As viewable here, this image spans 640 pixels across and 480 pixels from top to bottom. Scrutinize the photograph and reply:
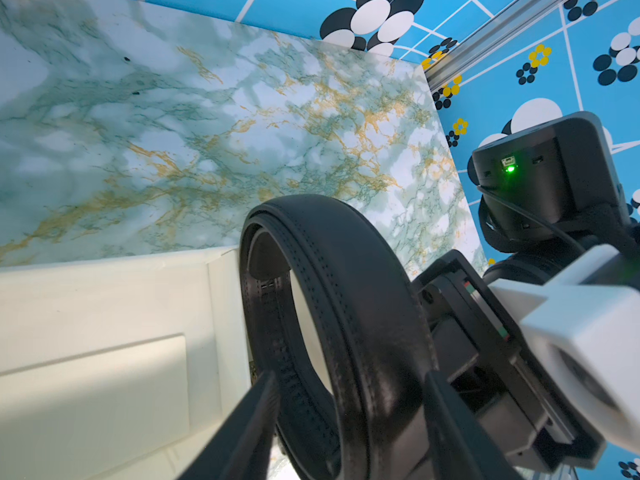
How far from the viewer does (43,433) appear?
18.0 centimetres

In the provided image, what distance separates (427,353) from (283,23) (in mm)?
371

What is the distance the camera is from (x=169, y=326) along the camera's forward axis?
0.22m

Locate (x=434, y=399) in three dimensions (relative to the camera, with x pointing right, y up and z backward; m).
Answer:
(0.034, -0.044, -0.083)

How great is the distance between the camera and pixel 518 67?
45.1 cm

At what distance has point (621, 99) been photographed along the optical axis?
36.6 cm

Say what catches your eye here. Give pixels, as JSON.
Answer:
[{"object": "black belt", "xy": [346, 250]}]

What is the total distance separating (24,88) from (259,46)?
204 millimetres

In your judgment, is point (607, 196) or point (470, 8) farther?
point (470, 8)

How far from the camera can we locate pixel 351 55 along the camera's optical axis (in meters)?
0.41

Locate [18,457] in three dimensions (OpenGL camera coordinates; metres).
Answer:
(-0.159, -0.108, -0.174)

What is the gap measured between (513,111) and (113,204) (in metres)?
0.59

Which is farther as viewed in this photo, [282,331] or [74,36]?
[74,36]

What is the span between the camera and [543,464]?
0.422ft

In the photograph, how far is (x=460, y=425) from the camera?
0.07 metres

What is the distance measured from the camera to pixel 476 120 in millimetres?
522

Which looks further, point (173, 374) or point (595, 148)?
point (173, 374)

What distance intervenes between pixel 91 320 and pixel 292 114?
253 millimetres
